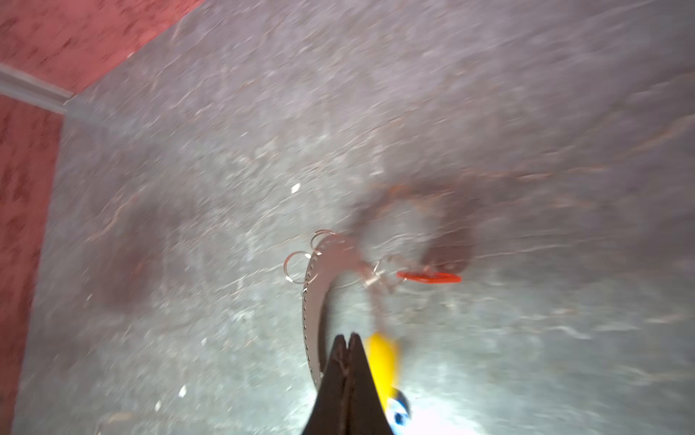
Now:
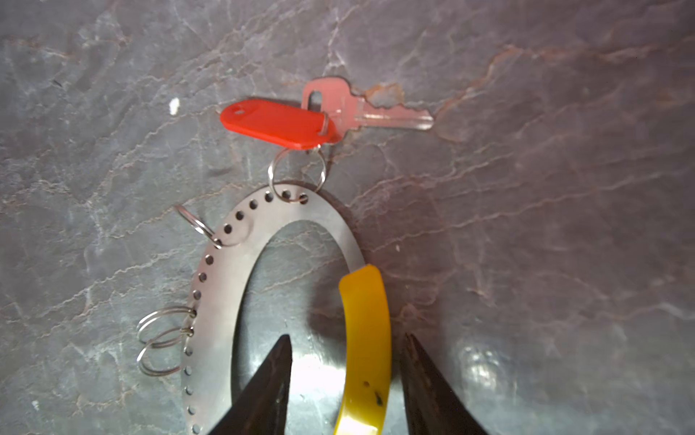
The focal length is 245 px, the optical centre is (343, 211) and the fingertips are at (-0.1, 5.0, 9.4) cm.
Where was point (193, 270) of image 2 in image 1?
[294, 275]
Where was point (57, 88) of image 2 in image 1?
[242, 175]
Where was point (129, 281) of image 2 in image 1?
[261, 277]
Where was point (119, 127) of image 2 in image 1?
[268, 196]
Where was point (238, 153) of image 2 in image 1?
[323, 214]
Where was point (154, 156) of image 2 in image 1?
[282, 212]
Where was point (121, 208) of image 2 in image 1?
[263, 237]
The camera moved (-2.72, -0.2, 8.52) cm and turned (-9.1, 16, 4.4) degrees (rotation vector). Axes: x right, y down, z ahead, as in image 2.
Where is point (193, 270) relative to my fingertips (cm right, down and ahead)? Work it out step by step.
Match in image 1: (294, 275)
Lens distortion: small
With the camera's turn undone = (294, 275) rotated by (9.1, -16, -4.4) degrees = (223, 245)
Shift in x = 223 − 193 = 30 px
Pixels from centre = 223 − 343 = -120 px
Depth = (focal length × move right − pixels from centre × move ahead) / shift = (245 × (-2.72) − (-120) × 8.52) / 30 = (-666.4 − (-1022.4)) / 30 = 356 / 30 = 11.9 cm
Right of the camera ≈ -7.4 cm
Down from the camera ≈ 2.7 cm
From the fingertips = (right, down, depth) − fingertips = (-7.4, 2.7, 11.9) − (-0.1, 5.0, 9.4) = (-7.3, -2.3, 2.5) cm
If I closed now, would that point be between the fingertips? no
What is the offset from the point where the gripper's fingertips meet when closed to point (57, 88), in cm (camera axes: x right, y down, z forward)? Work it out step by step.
Match in image 1: (242, 175)
Lens distortion: small
With the camera's turn undone = (242, 175) rotated by (9.1, -16, -4.4) degrees = (137, 136)
Shift in x = 137 − 57 = 80 px
Pixels from centre = 137 − 343 = -206 px
Depth = (focal length × move right − pixels from centre × move ahead) / shift = (245 × (-2.72) − (-206) × 8.52) / 80 = (-666.4 − (-1755.12)) / 80 = 1088.72 / 80 = 13.6 cm
Right of the camera ≈ -16.0 cm
Down from the camera ≈ -6.4 cm
From the fingertips = (right, down, depth) − fingertips = (-16.0, -6.4, 13.6) − (-0.1, 5.0, 9.4) = (-15.9, -11.4, 4.2) cm
If I closed now, would that point be between the fingertips? no
